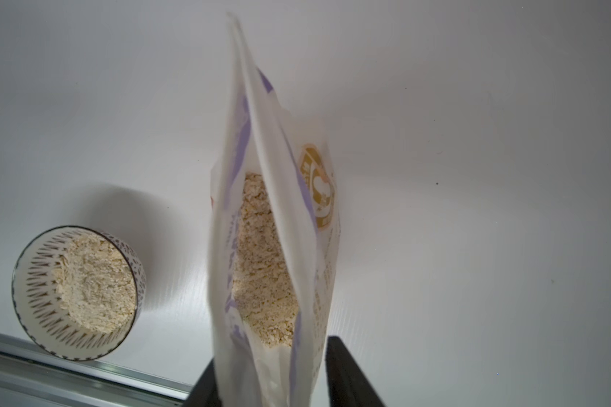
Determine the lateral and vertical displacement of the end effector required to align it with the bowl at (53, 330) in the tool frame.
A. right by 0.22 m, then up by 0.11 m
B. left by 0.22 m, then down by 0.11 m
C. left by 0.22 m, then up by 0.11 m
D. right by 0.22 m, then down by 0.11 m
B
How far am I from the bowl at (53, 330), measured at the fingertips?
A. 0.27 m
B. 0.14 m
A
